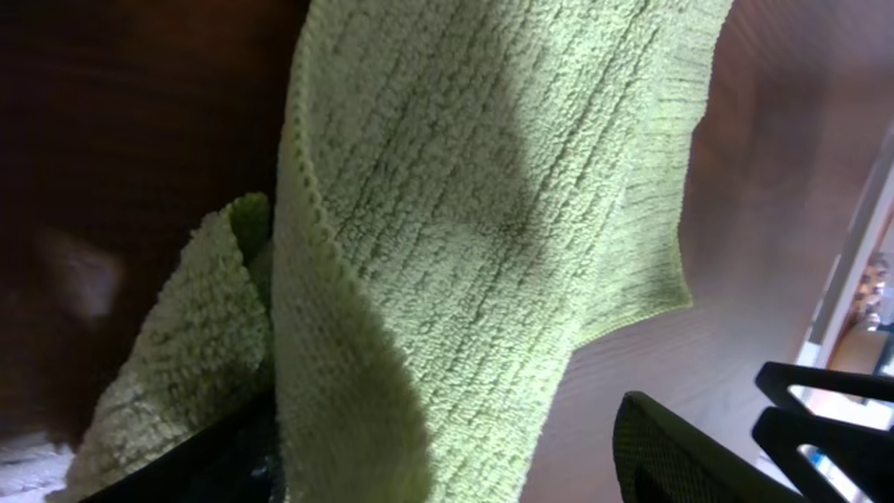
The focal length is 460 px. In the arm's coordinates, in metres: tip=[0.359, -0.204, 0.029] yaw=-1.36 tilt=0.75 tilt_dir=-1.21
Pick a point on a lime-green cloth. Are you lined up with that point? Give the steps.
Lime-green cloth: pixel (492, 116)
Spot straight below the gripper: (347, 337)
Gap right in the image ≈ 0.035 m
Gap up in the image ≈ 0.057 m
Image right, in the arm's axes = (cos(yaw), sin(yaw)) = (cos(-1.36), sin(-1.36)) = (0.209, -0.978)
Image up, in the arm's axes = (-sin(yaw), cos(yaw)) = (0.978, 0.209)
Move = gap right × image right + gap up × image up = 0.035 × (0.209, -0.978) + 0.057 × (0.978, 0.209) = (0.063, -0.022) m
Target = tip + move = (0.359, -0.204) + (0.063, -0.022) = (0.422, -0.226) m
Length of the move = √(0.063² + (-0.022)²) = 0.067 m
Lined up (within 0.02 m)? 0.067 ≥ 0.02, so no
